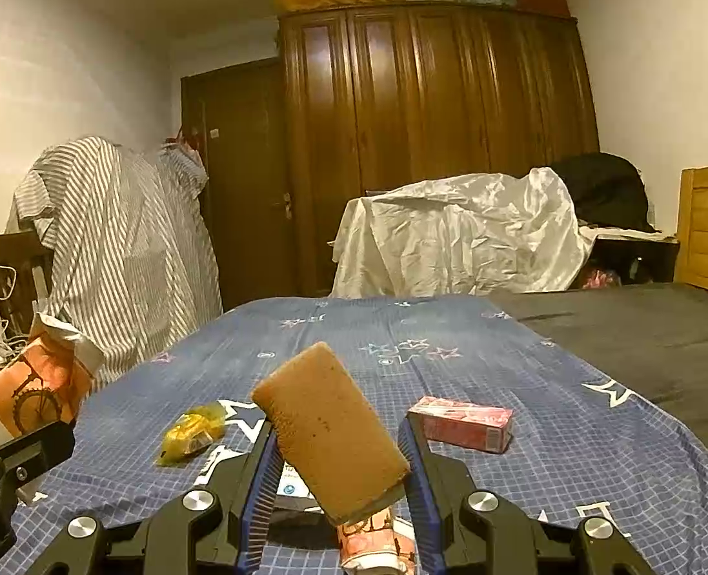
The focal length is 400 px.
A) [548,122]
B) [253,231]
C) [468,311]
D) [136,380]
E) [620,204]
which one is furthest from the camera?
[253,231]

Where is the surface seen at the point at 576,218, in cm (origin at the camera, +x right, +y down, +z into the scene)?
(97.1, -32.1, 153.4)

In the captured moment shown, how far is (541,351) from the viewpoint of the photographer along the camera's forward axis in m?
0.742

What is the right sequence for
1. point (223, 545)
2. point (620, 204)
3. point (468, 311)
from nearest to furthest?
point (223, 545) → point (468, 311) → point (620, 204)

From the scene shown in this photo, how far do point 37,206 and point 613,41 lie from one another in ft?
10.016

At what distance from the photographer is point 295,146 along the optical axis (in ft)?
7.103

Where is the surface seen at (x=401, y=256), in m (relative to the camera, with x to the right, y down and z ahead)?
(0.199, -0.130, 1.676)

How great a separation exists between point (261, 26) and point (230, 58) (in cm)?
34.5

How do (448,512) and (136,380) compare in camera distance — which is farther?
(136,380)

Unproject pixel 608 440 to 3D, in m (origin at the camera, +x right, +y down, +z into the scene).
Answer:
(0.325, 0.184, 0.401)

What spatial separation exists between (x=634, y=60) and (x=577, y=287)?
1381 millimetres

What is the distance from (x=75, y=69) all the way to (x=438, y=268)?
2.166 m

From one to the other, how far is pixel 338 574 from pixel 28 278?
5.348 ft

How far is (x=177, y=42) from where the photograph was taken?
2.517 metres

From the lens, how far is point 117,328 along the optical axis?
1.304 meters

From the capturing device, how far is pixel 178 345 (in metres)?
0.892

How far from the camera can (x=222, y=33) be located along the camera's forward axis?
2499mm

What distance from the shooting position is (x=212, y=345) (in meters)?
0.886

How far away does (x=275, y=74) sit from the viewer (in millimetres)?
2558

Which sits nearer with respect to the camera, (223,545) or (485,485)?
(223,545)

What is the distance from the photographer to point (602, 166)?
1712mm

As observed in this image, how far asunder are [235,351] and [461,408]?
53.0 cm

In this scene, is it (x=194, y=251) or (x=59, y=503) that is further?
(x=194, y=251)
